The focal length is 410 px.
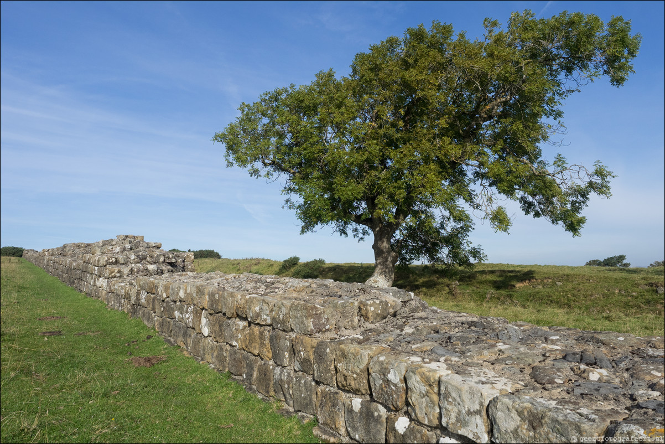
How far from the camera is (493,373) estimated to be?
12.6ft

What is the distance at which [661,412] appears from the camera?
2.96 m

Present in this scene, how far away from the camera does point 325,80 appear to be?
21.5 m

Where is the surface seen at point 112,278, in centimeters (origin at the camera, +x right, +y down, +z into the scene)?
(-860, 221, 1588)

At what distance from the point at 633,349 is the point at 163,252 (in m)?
17.4

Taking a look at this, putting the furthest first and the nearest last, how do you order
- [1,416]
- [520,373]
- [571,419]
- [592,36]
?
[592,36] → [1,416] → [520,373] → [571,419]

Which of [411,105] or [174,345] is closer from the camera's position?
[174,345]

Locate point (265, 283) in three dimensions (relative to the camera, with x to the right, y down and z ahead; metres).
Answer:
(-1.43, 1.31, 8.73)

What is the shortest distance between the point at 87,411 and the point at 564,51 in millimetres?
22020

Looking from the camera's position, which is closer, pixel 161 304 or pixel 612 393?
pixel 612 393

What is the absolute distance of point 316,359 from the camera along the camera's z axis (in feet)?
17.6

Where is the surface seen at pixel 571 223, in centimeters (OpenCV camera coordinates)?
(1069, 9, 1817)

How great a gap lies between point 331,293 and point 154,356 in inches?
191

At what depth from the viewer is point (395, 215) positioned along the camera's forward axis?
1997cm

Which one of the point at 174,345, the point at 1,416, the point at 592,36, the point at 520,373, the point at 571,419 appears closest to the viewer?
the point at 571,419

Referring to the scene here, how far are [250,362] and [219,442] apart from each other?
1.73 m

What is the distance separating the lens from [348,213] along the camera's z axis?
19812mm

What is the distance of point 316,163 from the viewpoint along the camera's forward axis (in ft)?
64.6

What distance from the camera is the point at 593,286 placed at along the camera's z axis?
674 inches

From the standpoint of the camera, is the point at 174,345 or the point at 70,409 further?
the point at 174,345

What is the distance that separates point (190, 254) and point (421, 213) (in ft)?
34.2

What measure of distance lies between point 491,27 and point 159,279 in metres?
17.8

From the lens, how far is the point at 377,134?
1836 centimetres
